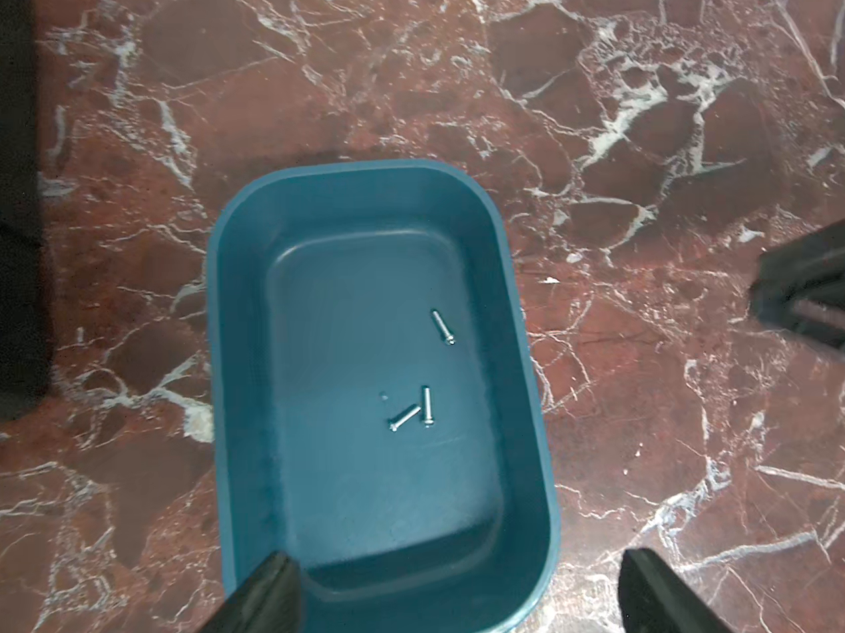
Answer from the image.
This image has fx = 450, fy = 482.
Q: On which side, left or right, of the fingers is the storage box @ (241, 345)?
A) right
B) left
A: B
Q: Approach-axis distance from fingertips to the storage box, please.
A) 0.246 metres
B) 0.155 metres
C) 0.062 metres
D) 0.098 metres
A: B
